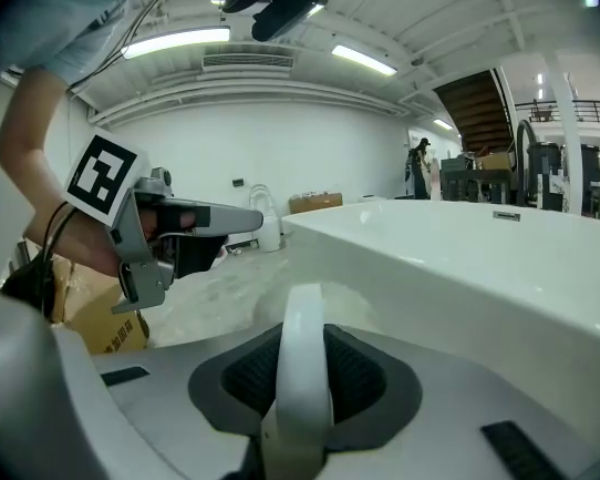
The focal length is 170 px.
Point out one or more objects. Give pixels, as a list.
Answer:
- handle (301, 380)

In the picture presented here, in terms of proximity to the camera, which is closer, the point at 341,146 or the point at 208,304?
the point at 208,304

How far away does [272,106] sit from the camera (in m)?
2.587

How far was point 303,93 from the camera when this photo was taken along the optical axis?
243.2 cm

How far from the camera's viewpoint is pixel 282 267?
170.0cm

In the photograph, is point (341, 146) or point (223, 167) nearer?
point (223, 167)

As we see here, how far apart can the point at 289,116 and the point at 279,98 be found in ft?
1.292

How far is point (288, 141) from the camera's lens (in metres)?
2.803

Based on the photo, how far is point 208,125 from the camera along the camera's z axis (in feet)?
7.603

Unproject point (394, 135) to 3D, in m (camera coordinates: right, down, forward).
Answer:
(2.417, -2.710, 3.570)

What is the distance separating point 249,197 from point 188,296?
176.0 cm

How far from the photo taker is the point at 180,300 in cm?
122.5

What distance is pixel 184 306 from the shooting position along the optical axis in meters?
1.136

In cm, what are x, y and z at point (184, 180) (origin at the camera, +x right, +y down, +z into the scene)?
(-188.5, -97.0, 236.9)

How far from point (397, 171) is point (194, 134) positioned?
177.91 inches

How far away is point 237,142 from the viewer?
99.75 inches

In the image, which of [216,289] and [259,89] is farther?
[259,89]

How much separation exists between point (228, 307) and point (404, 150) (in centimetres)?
514.3
